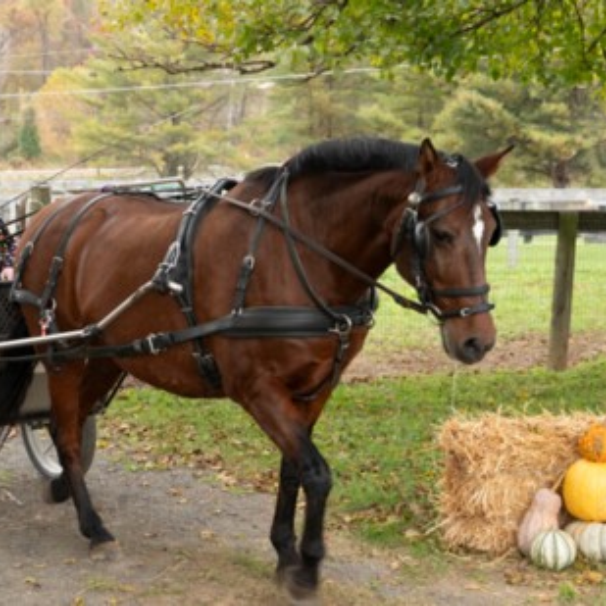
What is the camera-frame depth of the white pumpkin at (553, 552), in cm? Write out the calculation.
Edges: (528, 552), (577, 552)
Real span across the view ≈ 23.8 cm
Span in pixels = 577 - 528 = 49 px
Focal length ≈ 1110 px
Distance from the camera = focal length * real span / span in pixels = 1110 * 23.8 / 49 = 539.1 cm
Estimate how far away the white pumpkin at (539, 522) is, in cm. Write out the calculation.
Edges: (555, 491), (524, 555)
Real span across the view ≈ 35.9 cm
Span in pixels = sqrt((555 - 524)^2 + (555 - 491)^2) = 71 px
Distance from the camera = focal length * real span / span in pixels = 1110 * 35.9 / 71 = 561.3 cm
